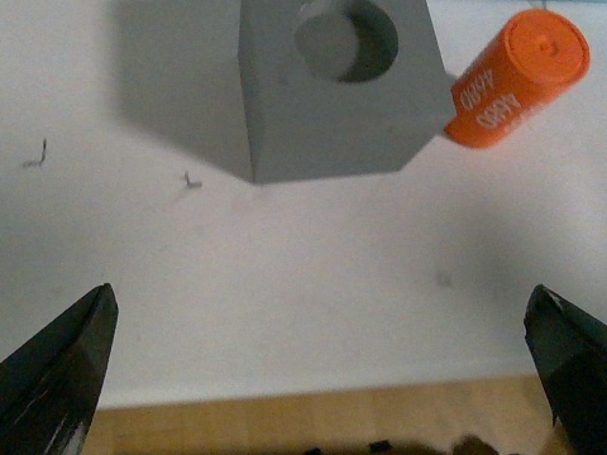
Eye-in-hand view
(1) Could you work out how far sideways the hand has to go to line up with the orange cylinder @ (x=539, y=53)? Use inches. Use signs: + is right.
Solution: +4.9
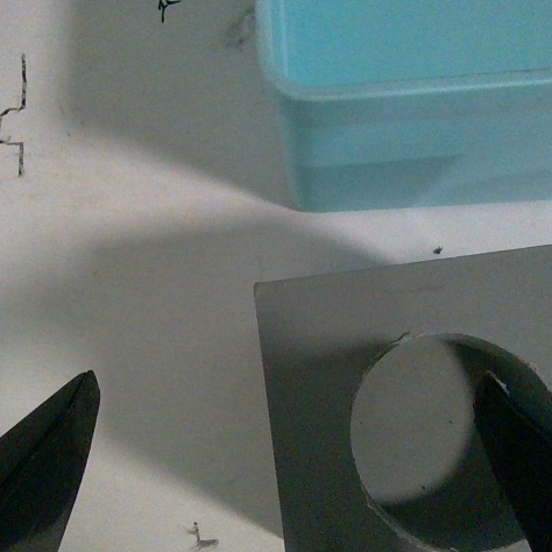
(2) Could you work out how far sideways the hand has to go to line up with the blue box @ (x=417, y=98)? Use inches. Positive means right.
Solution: +1.4
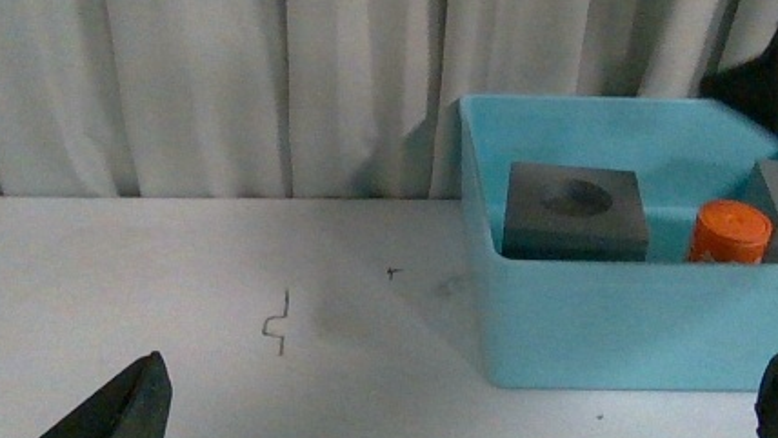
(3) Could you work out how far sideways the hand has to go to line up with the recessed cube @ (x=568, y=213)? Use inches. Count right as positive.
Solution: +4.4
